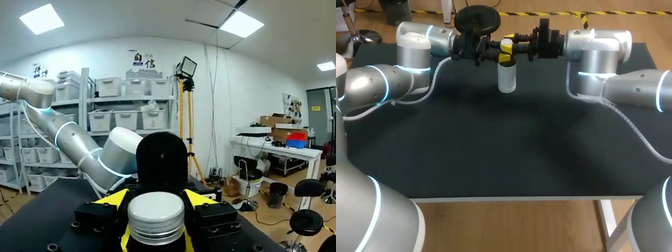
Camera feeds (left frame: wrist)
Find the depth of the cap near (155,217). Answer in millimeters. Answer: 70 mm
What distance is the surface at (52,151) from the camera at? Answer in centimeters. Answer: 145.5 cm
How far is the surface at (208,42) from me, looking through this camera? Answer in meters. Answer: 2.403 m
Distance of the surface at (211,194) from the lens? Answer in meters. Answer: 0.165 m
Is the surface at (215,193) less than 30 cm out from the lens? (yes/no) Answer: yes
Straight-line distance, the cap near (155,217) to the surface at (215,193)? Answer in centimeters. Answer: 12.2 cm
